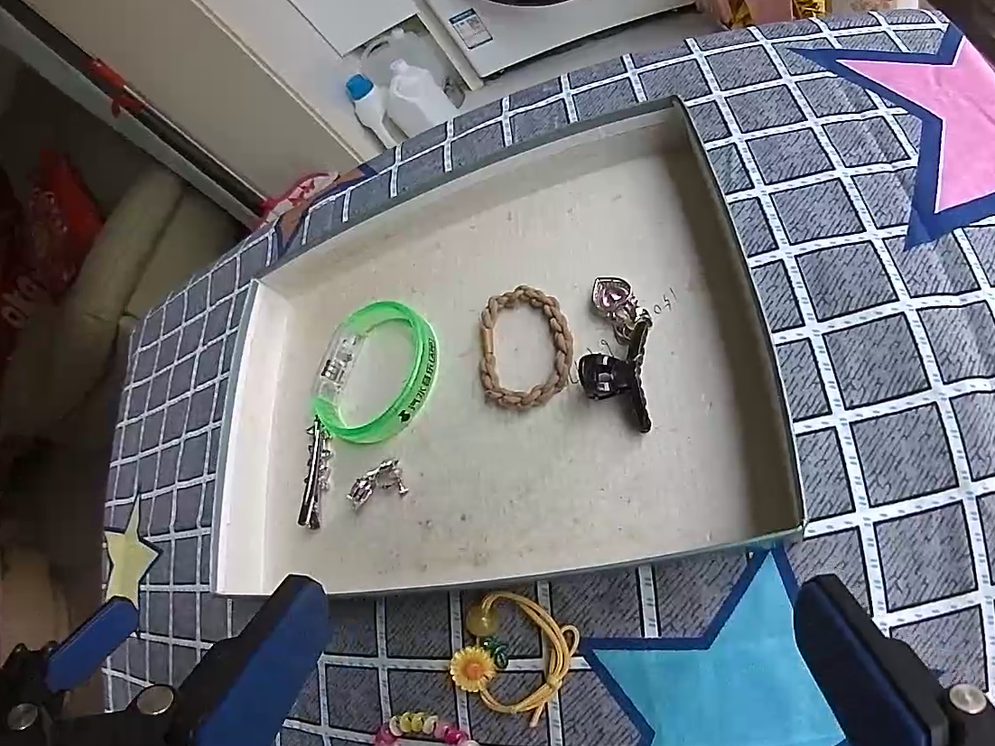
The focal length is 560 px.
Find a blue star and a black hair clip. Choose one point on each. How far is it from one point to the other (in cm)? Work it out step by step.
Blue star: at (742, 737), depth ≈ 17.2 cm
Black hair clip: at (607, 378), depth ≈ 21.5 cm
Gap in the image plane ≈ 14.0 cm
Depth gap = 21.5 − 17.2 = 4.3 cm
Total distance = √(gap in the image plane² + depth gap²) = √(14.0² + 4.3²) = 14.6 cm
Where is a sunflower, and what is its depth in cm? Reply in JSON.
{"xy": [471, 667], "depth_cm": 20.8}
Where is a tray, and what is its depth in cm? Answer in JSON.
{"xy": [541, 492], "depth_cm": 23.0}
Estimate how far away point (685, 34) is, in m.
1.063
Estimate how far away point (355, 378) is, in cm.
29.5
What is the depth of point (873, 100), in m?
0.227
